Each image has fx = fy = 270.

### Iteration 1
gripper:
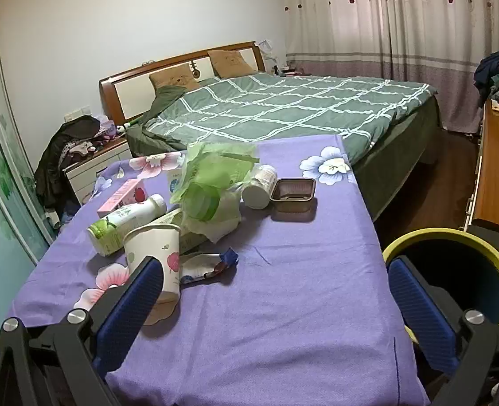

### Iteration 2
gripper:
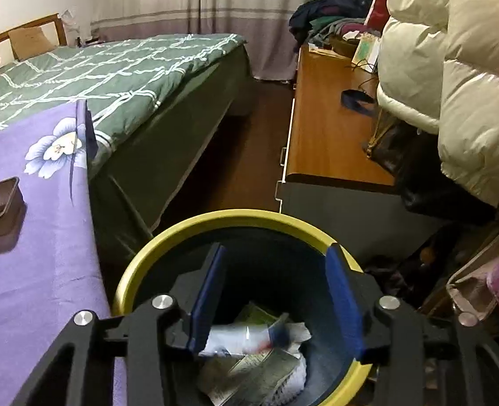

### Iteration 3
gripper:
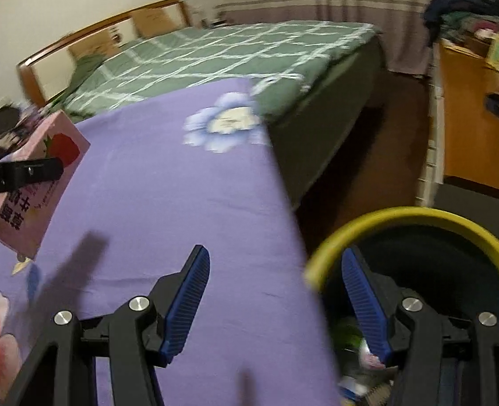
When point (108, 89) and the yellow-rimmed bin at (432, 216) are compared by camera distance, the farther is point (108, 89).
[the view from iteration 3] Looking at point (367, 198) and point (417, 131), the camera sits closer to point (367, 198).
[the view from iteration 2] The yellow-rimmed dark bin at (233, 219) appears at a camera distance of 11.7 inches.
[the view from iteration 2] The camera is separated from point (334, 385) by 7.2 inches.
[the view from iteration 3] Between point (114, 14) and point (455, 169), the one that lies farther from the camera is point (114, 14).
